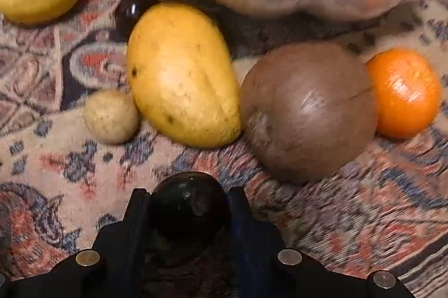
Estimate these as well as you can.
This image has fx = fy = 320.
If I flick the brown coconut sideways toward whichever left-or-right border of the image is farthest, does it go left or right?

left

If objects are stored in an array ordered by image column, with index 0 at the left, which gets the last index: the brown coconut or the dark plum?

the brown coconut

